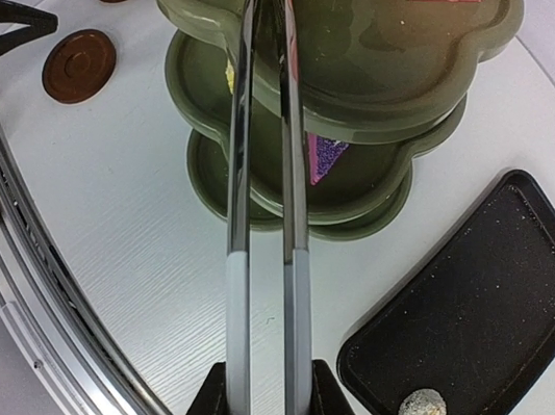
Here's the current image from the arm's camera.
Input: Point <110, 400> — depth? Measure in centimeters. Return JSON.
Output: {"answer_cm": 34.0}
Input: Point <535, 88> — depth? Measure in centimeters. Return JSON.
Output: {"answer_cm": 42.2}
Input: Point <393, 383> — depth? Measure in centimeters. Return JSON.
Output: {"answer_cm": 36.4}
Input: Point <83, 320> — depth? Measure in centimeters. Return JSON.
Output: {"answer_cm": 36.3}
